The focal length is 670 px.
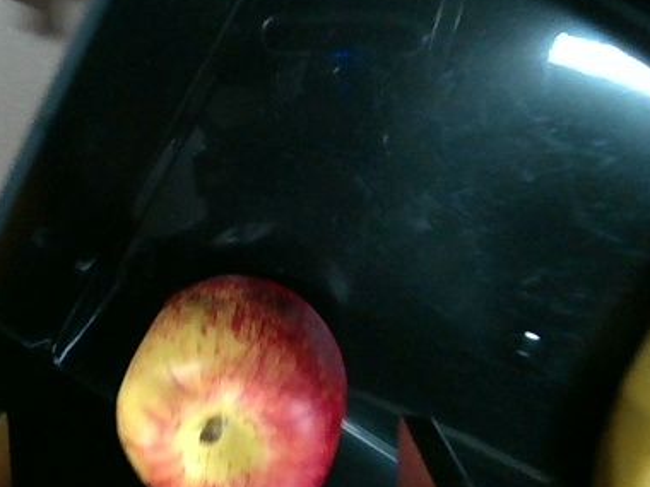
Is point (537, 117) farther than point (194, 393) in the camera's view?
Yes

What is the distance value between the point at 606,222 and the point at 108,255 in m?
0.177

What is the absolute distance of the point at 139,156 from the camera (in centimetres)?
22.1

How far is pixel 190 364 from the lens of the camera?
186mm

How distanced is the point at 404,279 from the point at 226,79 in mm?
95

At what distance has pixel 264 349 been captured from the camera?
0.620 feet

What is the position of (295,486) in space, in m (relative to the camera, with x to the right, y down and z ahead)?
(-0.009, 0.070, 0.196)

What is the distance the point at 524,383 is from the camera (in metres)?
0.253

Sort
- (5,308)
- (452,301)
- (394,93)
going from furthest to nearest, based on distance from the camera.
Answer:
(452,301), (394,93), (5,308)

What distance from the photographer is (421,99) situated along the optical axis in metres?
0.224

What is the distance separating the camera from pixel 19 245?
15.7 centimetres

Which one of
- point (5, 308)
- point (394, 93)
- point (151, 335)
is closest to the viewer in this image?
point (5, 308)

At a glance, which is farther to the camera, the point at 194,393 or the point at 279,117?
the point at 279,117

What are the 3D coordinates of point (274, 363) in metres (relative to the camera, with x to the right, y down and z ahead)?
(-0.015, 0.033, 0.188)

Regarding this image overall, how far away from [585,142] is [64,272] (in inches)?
6.99

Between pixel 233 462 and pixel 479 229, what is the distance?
0.371 ft

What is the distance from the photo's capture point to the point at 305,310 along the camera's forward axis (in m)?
0.217

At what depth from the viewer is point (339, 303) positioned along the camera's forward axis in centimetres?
24.7

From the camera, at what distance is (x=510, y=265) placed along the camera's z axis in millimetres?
240

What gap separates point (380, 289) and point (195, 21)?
0.114m

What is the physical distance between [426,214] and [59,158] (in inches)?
5.14

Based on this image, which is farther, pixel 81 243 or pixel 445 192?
pixel 445 192

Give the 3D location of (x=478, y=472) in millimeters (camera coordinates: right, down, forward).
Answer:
(57, 86, 265)
